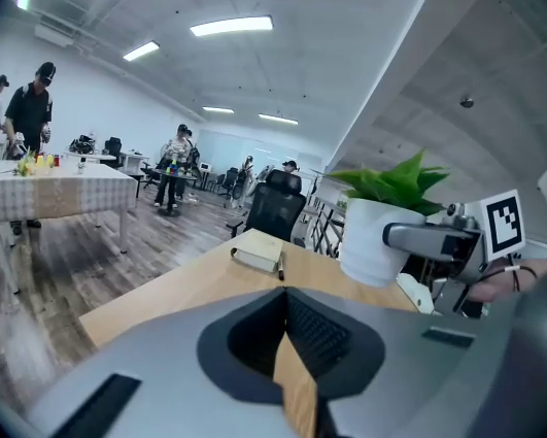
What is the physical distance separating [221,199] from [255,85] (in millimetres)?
3643

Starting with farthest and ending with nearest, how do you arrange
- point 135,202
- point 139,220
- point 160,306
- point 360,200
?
point 135,202
point 139,220
point 160,306
point 360,200

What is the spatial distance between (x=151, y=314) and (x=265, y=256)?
0.366 meters

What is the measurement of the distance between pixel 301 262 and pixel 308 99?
468.7 cm

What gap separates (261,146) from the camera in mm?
5152

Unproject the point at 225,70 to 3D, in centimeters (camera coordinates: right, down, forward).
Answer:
(-133.6, -390.7, 303.0)

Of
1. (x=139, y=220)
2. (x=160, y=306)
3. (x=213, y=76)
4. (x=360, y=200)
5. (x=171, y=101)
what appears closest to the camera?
(x=360, y=200)

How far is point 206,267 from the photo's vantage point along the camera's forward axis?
0.441 m

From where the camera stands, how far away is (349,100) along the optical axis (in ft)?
9.909

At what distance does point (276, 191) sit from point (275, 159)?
4.120 m

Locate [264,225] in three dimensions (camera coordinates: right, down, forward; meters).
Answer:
(-0.091, 0.061, 1.517)

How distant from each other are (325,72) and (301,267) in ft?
12.603

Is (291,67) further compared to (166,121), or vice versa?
(166,121)

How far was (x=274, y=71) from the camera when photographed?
2.801 meters

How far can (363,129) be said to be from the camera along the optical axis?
5.771ft

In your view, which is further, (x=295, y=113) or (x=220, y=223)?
(x=295, y=113)

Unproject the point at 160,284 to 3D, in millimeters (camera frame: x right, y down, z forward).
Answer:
(-267, 158, 310)

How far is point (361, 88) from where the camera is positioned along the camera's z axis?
7.986ft

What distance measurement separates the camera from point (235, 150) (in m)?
5.271

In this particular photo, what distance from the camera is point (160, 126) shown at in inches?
158.91

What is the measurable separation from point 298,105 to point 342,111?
4.521 feet

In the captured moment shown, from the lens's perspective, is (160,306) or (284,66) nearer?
(160,306)

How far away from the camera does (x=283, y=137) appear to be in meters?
4.984
